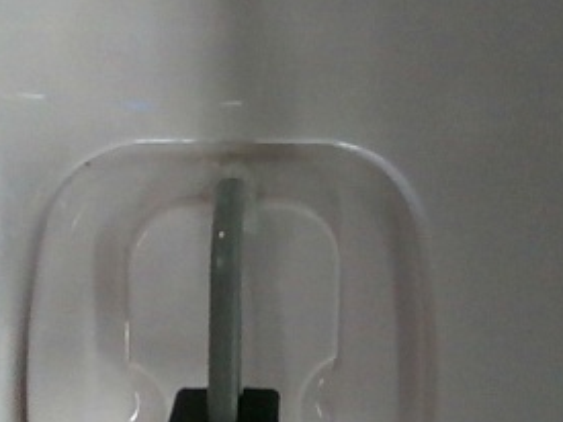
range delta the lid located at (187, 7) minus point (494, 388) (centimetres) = -3.0
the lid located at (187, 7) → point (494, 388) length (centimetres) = 12.6
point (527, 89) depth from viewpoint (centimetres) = 20.1
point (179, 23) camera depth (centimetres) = 18.5
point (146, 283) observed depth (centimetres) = 19.7
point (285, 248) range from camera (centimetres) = 20.1
